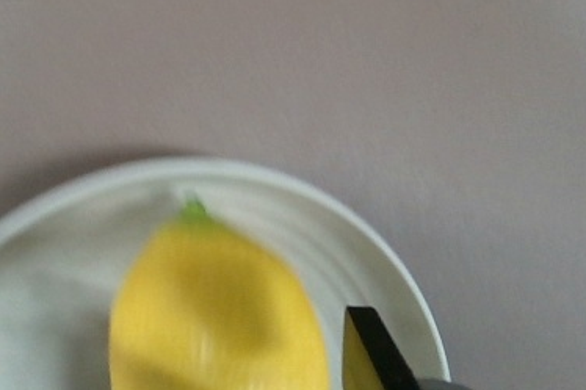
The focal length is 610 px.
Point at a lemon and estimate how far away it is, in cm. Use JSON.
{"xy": [218, 357], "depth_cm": 15.8}
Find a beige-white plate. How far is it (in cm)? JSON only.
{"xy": [47, 267], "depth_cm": 19.8}
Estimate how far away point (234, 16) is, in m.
0.228
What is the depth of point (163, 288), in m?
0.171
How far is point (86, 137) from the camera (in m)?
0.214
